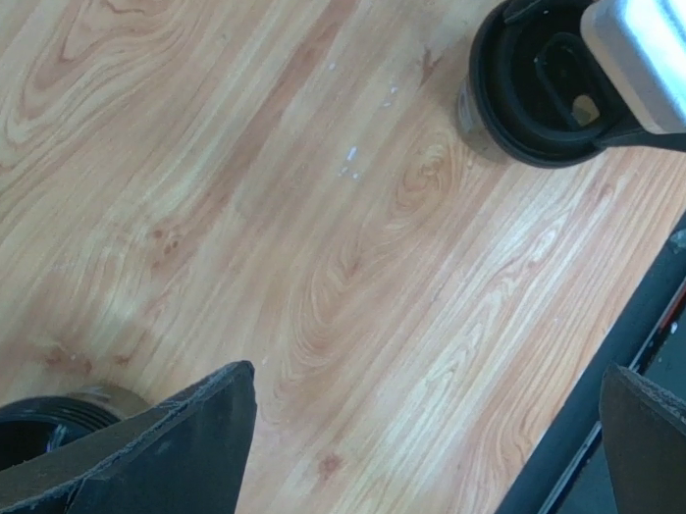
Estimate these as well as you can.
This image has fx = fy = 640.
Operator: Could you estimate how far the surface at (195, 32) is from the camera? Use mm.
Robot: The depth is 400 mm.
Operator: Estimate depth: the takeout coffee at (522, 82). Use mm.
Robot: About 308 mm from the camera.
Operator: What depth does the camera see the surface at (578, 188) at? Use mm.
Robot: It's about 418 mm away.
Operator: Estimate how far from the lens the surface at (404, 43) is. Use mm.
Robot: The depth is 408 mm.
